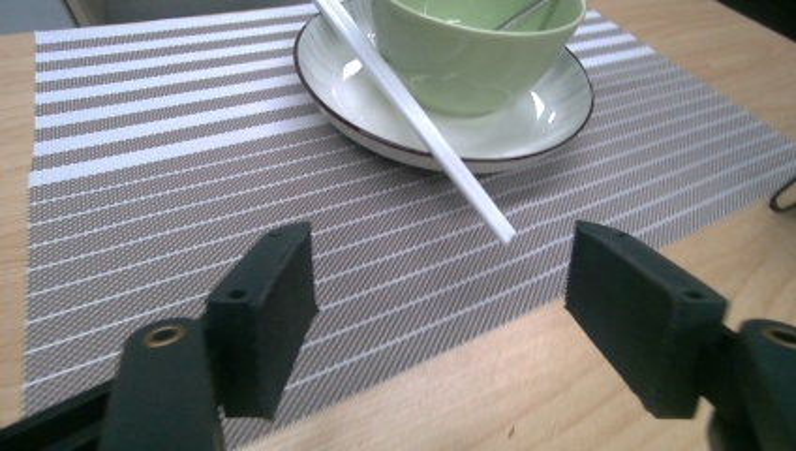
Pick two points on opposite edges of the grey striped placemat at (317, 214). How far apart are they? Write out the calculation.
Actual span ≈ 35.1 cm
Opposite edges: (30, 209), (709, 223)
Span in pixels = √((709 − 30)² + (223 − 209)²) = 679 px
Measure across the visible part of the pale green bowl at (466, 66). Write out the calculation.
Actual span ≈ 9.1 cm
Opposite edges: (383, 58), (556, 58)
Span in pixels = 556 − 383 = 173 px
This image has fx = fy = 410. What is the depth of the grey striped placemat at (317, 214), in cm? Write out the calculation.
Depth = focal length × actual span ÷ span in pixels = 410 × 35.1 ÷ 679 = 21.2 cm
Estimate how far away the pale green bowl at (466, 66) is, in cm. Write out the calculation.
Depth = focal length × actual span ÷ span in pixels = 410 × 9.1 ÷ 173 = 21.6 cm
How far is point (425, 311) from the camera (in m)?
0.179
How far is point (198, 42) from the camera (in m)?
0.286
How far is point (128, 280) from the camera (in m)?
0.172
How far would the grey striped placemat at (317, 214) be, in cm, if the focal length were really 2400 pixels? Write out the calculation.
Depth = focal length × actual span ÷ span in pixels = 2400 × 35.1 ÷ 679 = 124.1 cm
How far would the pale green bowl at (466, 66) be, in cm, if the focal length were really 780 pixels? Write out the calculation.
Depth = focal length × actual span ÷ span in pixels = 780 × 9.1 ÷ 173 = 41.0 cm
